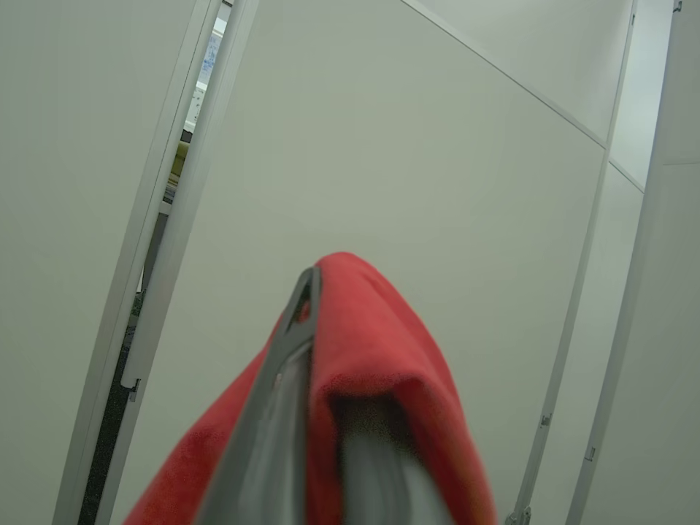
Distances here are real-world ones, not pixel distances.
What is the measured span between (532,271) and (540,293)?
80 mm

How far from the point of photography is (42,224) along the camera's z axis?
1.361ft

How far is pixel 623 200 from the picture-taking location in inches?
39.06

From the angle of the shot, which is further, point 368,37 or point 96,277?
point 368,37

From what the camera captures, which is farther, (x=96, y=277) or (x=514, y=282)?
(x=514, y=282)

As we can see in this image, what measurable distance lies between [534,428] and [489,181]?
0.74 meters

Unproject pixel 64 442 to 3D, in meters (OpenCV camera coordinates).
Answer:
(-0.389, 0.247, 0.452)

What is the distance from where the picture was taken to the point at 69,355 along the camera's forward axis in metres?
0.45

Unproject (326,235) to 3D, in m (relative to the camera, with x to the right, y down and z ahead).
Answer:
(-0.042, -0.047, 0.623)

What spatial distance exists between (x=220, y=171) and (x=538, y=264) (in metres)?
0.83

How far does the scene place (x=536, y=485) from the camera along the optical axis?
3.158 ft

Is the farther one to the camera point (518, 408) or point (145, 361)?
point (518, 408)

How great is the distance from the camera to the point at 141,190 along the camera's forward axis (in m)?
0.47

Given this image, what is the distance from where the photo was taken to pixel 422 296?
0.76m

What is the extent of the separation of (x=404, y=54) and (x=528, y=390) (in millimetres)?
915

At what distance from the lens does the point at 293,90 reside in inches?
21.62

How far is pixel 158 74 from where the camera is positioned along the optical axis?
460 millimetres
